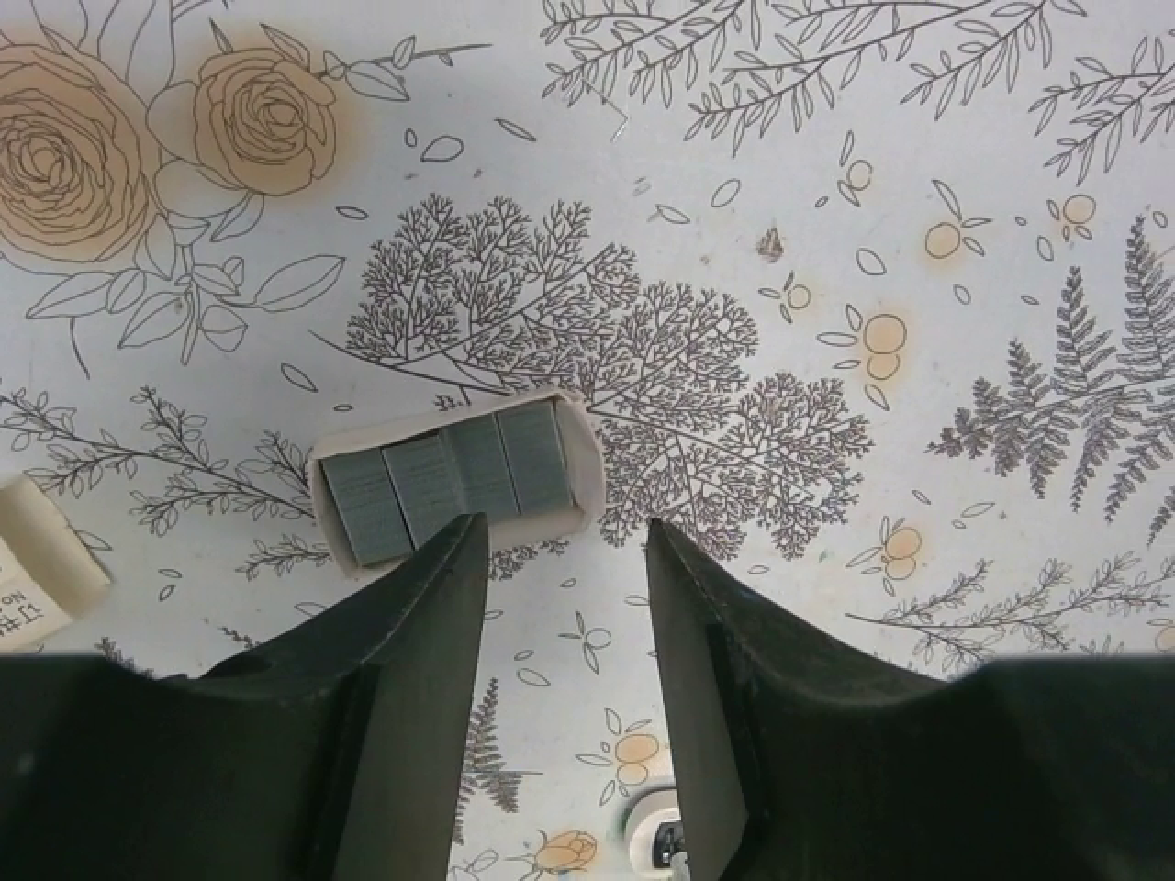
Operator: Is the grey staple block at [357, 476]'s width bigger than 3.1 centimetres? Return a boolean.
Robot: False
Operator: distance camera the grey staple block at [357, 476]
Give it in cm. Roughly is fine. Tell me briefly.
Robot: About 16 centimetres.
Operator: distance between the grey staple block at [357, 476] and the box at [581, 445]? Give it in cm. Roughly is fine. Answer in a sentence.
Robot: I get 5 centimetres.
